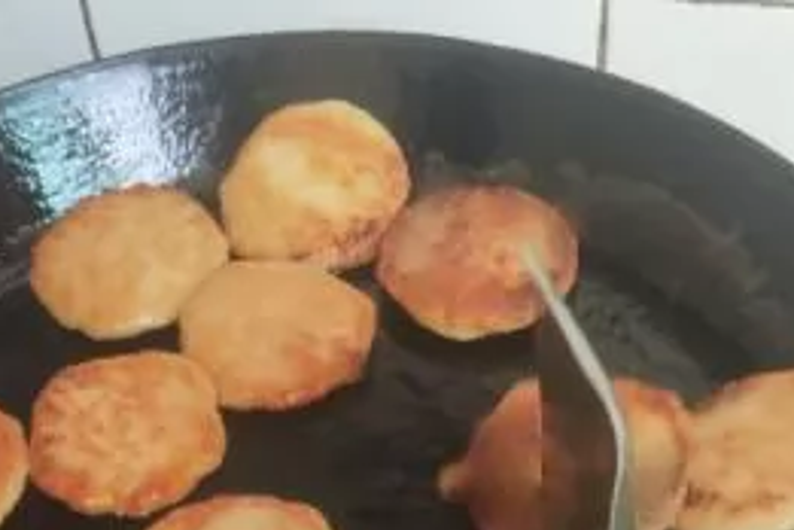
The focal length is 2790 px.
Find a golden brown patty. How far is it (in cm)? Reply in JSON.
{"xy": [518, 470], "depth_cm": 76.0}
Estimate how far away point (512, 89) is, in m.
0.832
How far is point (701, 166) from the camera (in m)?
0.815
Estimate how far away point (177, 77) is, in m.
0.844
